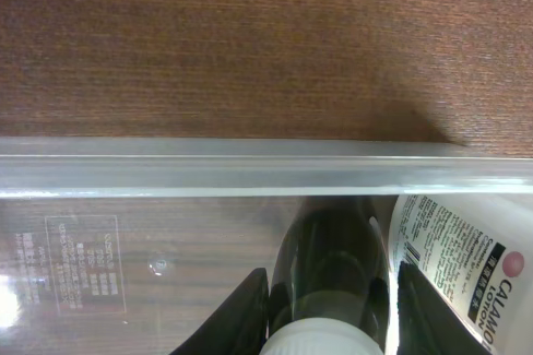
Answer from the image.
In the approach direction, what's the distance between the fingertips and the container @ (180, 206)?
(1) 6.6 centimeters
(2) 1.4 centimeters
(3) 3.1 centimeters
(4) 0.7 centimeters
1
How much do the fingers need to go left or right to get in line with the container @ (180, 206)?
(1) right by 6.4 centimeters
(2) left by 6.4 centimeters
2
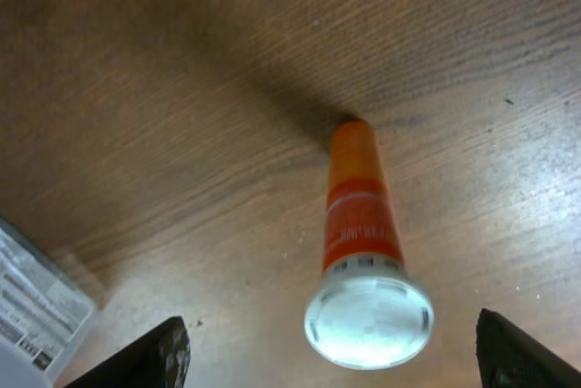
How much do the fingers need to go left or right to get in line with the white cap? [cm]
right by 1.3 centimeters
